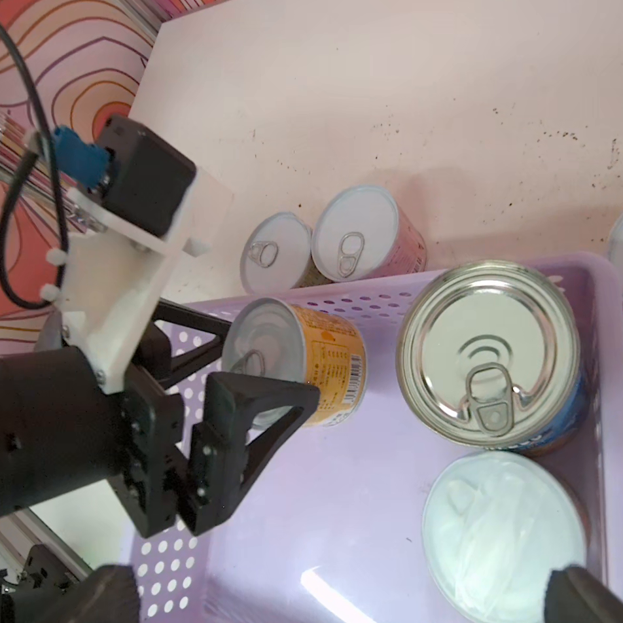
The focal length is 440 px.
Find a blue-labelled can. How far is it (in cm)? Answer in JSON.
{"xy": [489, 357], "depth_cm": 21.4}
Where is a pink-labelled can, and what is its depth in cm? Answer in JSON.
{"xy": [367, 243], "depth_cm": 33.1}
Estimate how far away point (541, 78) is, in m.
0.359
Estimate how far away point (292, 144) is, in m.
0.490
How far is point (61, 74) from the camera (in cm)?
65.4
